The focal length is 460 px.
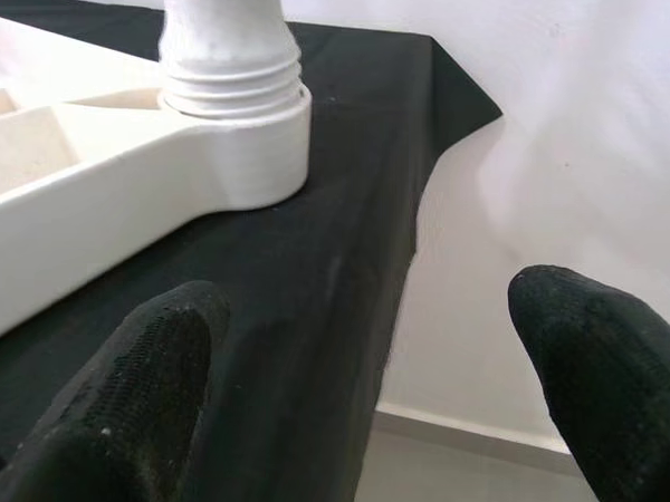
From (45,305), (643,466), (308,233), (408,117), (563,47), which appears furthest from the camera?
(563,47)

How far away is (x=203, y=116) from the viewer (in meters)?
0.183

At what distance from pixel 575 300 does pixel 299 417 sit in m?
0.088

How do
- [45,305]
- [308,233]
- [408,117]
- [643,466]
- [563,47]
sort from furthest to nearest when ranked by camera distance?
[563,47] → [408,117] → [308,233] → [45,305] → [643,466]

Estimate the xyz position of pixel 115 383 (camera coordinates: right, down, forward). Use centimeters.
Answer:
(-3.1, 1.9, 6.4)

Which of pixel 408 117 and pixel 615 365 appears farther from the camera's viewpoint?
pixel 408 117

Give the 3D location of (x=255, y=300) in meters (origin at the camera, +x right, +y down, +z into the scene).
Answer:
(-0.030, 0.018, 0.169)

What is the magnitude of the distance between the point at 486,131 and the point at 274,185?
33.0 cm

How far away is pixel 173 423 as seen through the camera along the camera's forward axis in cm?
7.1

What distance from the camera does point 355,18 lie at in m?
0.449

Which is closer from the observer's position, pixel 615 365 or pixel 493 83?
pixel 615 365

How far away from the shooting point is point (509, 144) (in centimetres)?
46.8

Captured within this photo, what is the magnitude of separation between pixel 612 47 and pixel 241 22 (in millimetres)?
374

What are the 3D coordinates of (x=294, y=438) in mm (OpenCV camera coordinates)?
(-12, 54, 131)

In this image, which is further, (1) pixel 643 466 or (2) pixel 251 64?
(2) pixel 251 64

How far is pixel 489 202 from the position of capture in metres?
0.510

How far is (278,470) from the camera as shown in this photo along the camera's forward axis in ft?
0.405

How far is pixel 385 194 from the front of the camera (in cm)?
23.9

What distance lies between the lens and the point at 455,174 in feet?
1.649

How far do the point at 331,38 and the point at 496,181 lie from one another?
0.230 meters

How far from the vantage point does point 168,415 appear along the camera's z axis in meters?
0.069

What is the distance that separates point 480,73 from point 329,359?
1.255 ft
